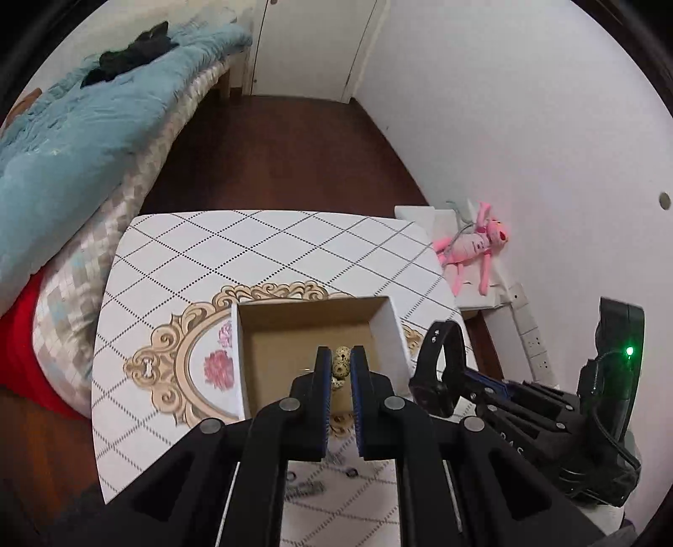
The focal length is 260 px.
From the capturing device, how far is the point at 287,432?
0.069 m

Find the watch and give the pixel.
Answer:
[437, 370]

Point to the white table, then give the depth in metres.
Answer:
[269,248], 0.371 metres

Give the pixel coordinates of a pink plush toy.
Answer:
[471,243]

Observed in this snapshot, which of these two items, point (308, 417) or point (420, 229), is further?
point (420, 229)

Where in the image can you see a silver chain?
[305,488]

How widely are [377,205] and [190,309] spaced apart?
3.513 ft

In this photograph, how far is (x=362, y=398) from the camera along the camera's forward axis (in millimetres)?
88

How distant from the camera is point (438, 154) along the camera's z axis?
3.394 ft

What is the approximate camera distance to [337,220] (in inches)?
17.14

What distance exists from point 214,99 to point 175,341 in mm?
2066

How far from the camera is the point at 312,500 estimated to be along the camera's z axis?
216mm

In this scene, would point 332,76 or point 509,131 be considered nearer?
point 509,131

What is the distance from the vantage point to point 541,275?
2.089ft

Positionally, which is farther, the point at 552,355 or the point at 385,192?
the point at 385,192

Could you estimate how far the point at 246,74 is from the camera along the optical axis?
1.406m

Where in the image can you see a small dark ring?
[351, 473]

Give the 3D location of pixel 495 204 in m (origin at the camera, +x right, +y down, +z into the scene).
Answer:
(0.571, -0.298, 0.784)

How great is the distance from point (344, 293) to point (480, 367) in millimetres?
809

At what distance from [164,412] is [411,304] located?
0.372 metres

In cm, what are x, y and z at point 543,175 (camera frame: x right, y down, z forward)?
(64.4, -34.8, 56.6)

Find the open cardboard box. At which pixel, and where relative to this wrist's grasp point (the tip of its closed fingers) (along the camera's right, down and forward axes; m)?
(313, 336), offset (-0.031, 0.029, 0.189)

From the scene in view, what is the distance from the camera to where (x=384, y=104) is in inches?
55.42
